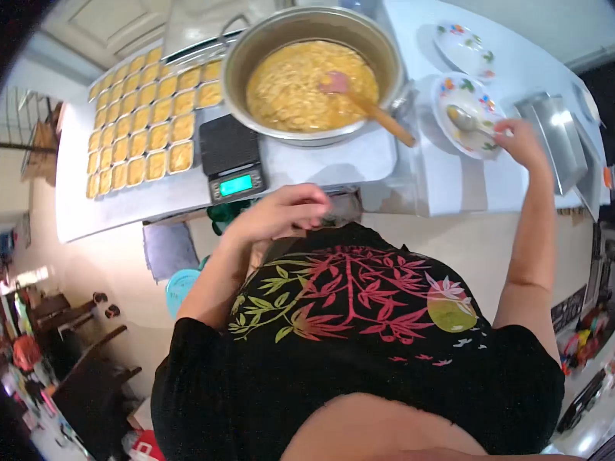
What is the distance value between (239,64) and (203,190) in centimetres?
27.2

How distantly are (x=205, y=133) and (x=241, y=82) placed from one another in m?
0.17

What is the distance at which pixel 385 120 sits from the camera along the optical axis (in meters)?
0.27

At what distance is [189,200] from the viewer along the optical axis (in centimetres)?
50.3

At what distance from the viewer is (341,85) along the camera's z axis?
0.41m

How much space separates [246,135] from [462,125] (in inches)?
17.44

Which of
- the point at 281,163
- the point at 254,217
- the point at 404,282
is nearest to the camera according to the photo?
the point at 404,282

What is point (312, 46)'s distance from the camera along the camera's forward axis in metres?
0.40

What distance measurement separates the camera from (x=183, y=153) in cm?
47.6

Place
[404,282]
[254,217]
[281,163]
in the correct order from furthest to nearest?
[281,163] → [254,217] → [404,282]

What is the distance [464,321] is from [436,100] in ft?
1.15

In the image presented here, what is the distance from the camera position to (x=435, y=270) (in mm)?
233

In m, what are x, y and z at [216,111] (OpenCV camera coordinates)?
(-0.229, -0.290, 0.497)

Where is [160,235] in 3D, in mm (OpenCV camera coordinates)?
(-895, 22, 1229)

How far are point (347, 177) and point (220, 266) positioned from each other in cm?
32.4

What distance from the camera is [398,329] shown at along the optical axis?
185 mm

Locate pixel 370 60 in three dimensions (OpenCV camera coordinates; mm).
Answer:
(124, -372, 402)

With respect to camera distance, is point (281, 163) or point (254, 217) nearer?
point (254, 217)

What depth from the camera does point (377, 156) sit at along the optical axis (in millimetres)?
470

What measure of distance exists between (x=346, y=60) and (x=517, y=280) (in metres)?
0.53

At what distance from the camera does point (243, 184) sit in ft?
1.55
